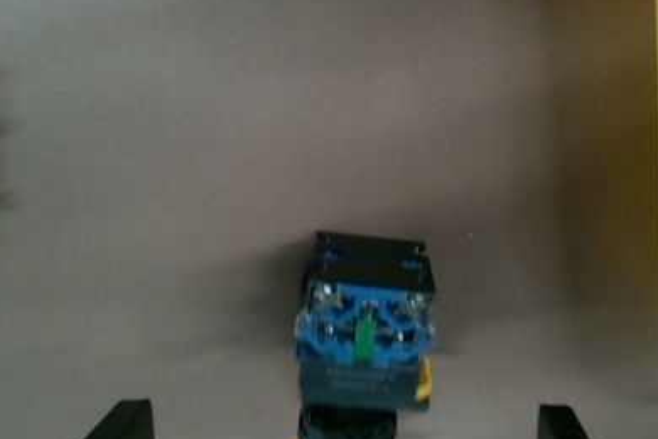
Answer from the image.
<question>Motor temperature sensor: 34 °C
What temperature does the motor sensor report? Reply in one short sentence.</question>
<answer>The motor sensor reports 34 °C.</answer>
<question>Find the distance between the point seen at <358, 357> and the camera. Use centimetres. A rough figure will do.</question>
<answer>Approximately 17 cm</answer>
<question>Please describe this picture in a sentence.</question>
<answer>A small black and blue component with a green part in its middle and a bit of yellow on its side sits on a plain greyish surface, with two dark gripper tips at the bottom edge.</answer>
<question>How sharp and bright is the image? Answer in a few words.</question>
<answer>Dim and slightly blurry.</answer>
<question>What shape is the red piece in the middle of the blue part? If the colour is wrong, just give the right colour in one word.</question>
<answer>Green.</answer>
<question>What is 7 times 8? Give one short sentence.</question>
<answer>7 times 8 is 56.</answer>
